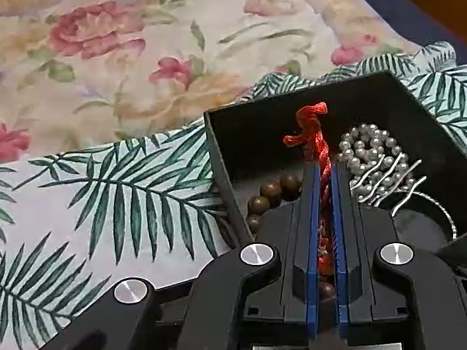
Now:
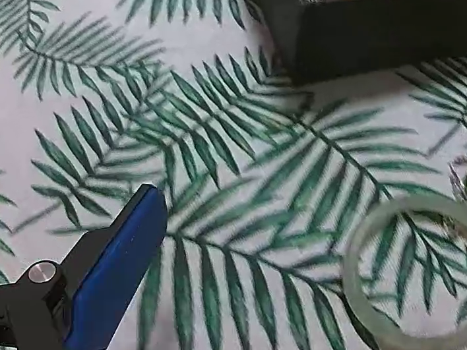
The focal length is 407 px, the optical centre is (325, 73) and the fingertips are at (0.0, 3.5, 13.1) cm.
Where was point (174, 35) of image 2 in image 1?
[144, 271]
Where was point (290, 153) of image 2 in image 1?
out of view
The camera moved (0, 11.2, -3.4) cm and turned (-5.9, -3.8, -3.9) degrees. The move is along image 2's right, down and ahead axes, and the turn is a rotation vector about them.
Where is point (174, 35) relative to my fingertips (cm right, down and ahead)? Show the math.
Same point in image 1: (144, 271)
Lens distortion: too large to triangulate
Depth ≈ 24.4 cm
Right of the camera ≈ -9.6 cm
Down from the camera ≈ -2.4 cm
From the fingertips = (right, down, depth) − fingertips = (-9.6, -2.4, 24.4) − (0.0, 3.5, 13.1) = (-9.6, -5.9, 11.3) cm
Would closing now pinch that exact spot? no
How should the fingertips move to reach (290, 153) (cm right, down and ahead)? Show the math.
Same point in image 1: out of view, so can't triangulate
Depth ≈ 19.3 cm
Right of the camera = (x − centre x) × depth ÷ focal length = (290 − 325) × 19.3 ÷ 407 = -1.7 cm
Down from the camera = (y − centre y) × depth ÷ focal length = (153 − 73) × 19.3 ÷ 407 = 3.8 cm
From the fingertips = (right, down, depth) − fingertips = (-1.7, 3.8, 19.3) − (0.0, 3.5, 13.1) = (-1.7, 0.3, 6.2) cm
Would closing now pinch that exact spot? no
